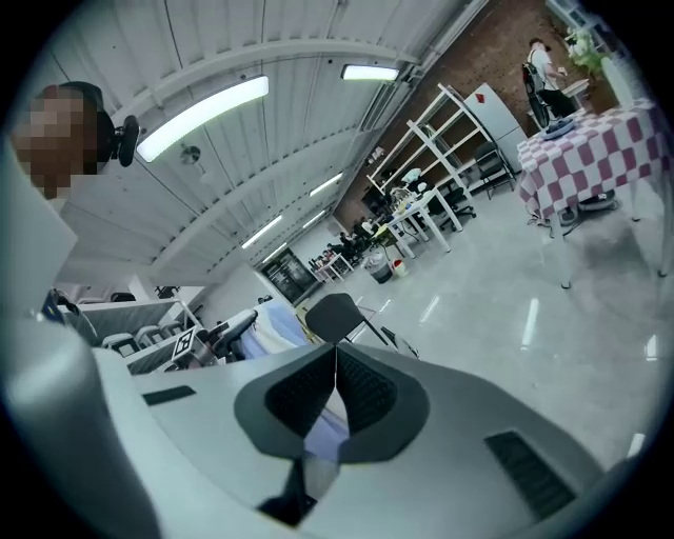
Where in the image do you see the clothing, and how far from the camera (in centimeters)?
(276,320), 30.1 centimeters

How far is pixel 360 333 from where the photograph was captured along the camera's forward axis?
6.479ft

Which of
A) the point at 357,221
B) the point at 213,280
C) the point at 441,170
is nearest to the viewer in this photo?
the point at 441,170

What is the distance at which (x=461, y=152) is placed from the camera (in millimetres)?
2469

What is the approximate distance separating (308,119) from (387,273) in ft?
9.590

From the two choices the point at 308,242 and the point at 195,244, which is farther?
the point at 308,242

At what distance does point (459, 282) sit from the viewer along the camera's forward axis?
1.365 meters

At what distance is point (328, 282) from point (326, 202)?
2654mm

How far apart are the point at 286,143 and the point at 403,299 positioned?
308.2 centimetres

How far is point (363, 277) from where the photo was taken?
3.742 meters

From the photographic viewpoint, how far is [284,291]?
4555mm

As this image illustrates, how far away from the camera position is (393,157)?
11.696 feet

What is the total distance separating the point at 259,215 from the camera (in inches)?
146.05

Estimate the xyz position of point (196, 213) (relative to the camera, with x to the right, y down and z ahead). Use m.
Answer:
(-2.248, -0.825, 1.975)

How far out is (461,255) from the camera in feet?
5.372

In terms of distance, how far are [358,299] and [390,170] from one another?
11.561 feet

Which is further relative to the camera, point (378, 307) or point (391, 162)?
point (391, 162)

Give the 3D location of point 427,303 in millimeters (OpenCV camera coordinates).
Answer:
(934, 407, 1520)
